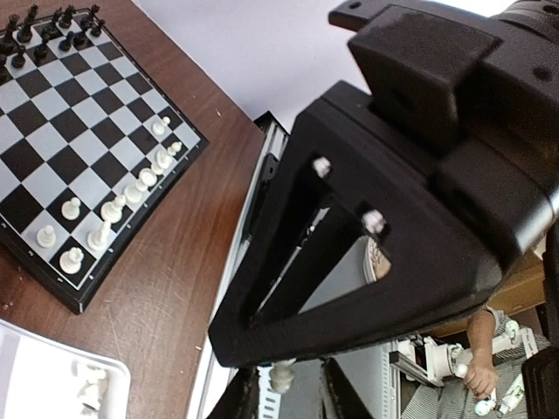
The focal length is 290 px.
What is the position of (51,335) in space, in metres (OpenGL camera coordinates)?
(-0.184, -0.092, -0.166)

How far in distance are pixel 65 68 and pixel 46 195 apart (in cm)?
15.5

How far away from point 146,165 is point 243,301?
0.849 ft

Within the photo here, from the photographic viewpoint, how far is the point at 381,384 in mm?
549

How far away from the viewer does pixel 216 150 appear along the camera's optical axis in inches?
16.53

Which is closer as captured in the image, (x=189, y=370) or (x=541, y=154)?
(x=541, y=154)

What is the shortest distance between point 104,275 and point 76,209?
61 mm

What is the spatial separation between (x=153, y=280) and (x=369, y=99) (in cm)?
26.7

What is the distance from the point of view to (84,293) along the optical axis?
191mm

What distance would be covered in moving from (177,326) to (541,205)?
0.977 ft

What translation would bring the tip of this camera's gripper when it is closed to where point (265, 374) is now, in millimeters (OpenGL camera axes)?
(-27, -137, -231)

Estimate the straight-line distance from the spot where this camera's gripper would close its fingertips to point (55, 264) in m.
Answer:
0.20

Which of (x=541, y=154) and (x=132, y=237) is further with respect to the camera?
(x=132, y=237)

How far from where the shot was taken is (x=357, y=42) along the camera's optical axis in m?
0.05

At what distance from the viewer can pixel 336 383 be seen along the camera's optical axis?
74 mm

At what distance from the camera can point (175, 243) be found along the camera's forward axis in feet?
1.00

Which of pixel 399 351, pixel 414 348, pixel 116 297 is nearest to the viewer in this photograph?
pixel 116 297

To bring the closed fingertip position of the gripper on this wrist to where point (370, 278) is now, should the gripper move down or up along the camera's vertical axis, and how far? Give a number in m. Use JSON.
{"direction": "down", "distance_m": 0.085}

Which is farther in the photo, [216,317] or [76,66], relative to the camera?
[76,66]

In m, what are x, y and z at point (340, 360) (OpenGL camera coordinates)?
(0.091, -0.245, -0.462)

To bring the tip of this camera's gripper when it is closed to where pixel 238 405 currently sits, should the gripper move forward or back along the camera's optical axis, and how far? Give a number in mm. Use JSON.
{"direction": "back", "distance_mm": 29}

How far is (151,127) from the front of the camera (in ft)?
1.02

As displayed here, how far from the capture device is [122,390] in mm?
164

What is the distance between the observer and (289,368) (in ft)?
0.28

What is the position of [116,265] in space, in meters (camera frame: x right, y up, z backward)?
(-0.158, -0.044, -0.239)

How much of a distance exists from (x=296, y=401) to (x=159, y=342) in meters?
0.21

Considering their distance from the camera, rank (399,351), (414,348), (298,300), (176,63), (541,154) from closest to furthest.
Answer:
1. (541,154)
2. (298,300)
3. (176,63)
4. (399,351)
5. (414,348)
